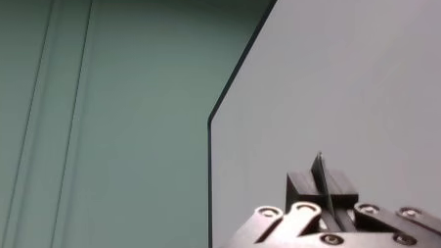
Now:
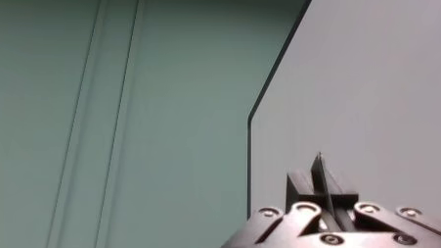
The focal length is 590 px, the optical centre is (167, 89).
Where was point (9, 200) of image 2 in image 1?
out of view
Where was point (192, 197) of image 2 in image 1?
[147, 196]
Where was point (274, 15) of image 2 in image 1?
[225, 16]
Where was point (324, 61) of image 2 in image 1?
[285, 67]
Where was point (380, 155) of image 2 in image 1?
[343, 157]
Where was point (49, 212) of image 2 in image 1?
[4, 213]
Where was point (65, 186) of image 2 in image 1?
[20, 187]
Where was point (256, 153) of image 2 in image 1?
[217, 153]
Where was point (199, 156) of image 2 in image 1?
[155, 155]
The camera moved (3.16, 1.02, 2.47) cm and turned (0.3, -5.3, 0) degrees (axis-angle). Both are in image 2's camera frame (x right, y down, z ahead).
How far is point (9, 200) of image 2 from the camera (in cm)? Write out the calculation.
Same point in image 1: out of view, so can't triangulate
Estimated depth ≈ 164.5 cm
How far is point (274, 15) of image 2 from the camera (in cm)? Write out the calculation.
Same point in image 1: (225, 16)
Lens distortion: small
With the camera's turn undone = (225, 16) rotated by (-0.3, 5.3, 0) degrees = (281, 18)
Parallax in x = 281 - 274 = 7 px, too small to triangulate
Estimated depth ≈ 217.5 cm
